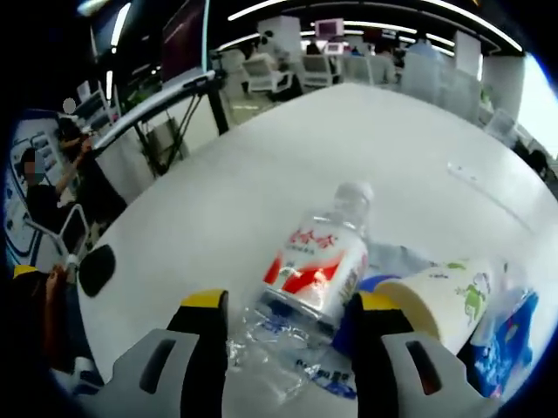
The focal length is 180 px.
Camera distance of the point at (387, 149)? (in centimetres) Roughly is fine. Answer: In this image, the depth of the point at (387, 149) is roughly 27 centimetres.
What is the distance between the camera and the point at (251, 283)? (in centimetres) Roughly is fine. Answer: The distance from the camera to the point at (251, 283) is 15 centimetres.
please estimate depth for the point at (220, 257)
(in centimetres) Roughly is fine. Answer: The point at (220, 257) is at a depth of 17 centimetres.
